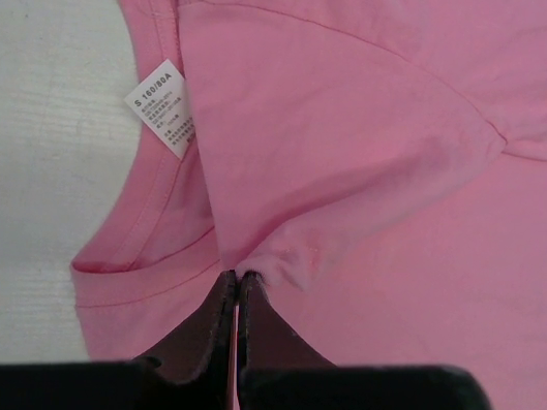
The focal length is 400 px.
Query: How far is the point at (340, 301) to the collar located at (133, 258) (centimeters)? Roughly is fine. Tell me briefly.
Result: distance from the point at (340, 301) to the collar located at (133, 258) is roughly 12 cm
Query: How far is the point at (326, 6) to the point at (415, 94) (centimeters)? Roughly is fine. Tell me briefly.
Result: distance from the point at (326, 6) to the point at (415, 94) is roughly 7 cm
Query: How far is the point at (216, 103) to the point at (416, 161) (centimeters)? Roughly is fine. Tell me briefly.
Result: distance from the point at (216, 103) to the point at (416, 161) is roughly 12 cm
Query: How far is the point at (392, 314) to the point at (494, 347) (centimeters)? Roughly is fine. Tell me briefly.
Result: distance from the point at (392, 314) to the point at (494, 347) is roughly 9 cm
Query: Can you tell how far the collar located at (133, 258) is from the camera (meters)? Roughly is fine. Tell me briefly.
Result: The collar located at (133, 258) is at a depth of 0.21 m.
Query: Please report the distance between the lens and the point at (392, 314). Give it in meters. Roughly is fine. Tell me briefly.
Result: The point at (392, 314) has a depth from the camera of 0.26 m.
